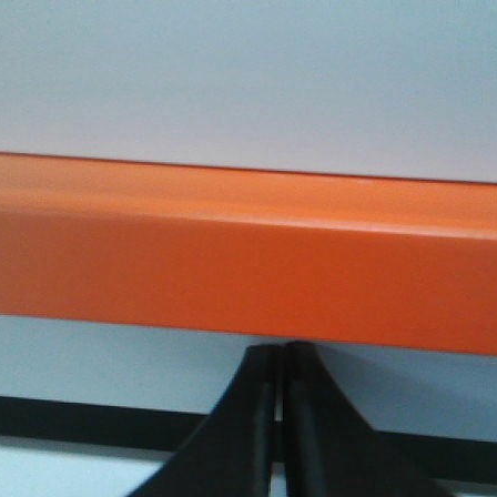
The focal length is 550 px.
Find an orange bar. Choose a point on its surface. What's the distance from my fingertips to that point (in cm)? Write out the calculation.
Where the fingertips would meet: pixel (278, 385), depth ≈ 12.0 cm
Orange bar: pixel (277, 261), depth ≈ 8.8 cm
Ahead = object depth - fingertip depth = 8.8 - 12.0 = -3.2 cm
Right of the fingertips ≈ 0.0 cm
Down from the fingertips ≈ -2.8 cm
Distance = sqrt(ahead^2 + right^2 + down^2) = sqrt((-3.2)^2 + 0.0^2 + (-2.8)^2) = 4.3 cm
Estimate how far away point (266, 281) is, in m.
0.089
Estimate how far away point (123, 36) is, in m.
0.090
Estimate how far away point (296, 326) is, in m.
0.090
